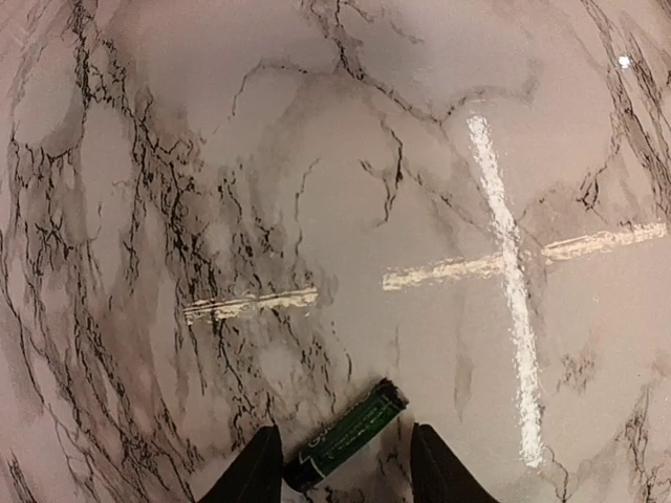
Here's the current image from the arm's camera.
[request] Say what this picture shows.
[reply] A small dark green cylinder, which looks like a battery, lies on a marble-patterned surface near two dark gripper tips.
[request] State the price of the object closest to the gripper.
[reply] Can't tell from the photo.
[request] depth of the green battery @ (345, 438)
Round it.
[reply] 9 cm
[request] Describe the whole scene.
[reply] A pale, marble-patterned surface with dark veins fills the view, marked by a white strip crossing a broken line of cream-coloured strips. A dark green cylinder with black ends lies at an angle near the bottom, just by two dark gripper tips.
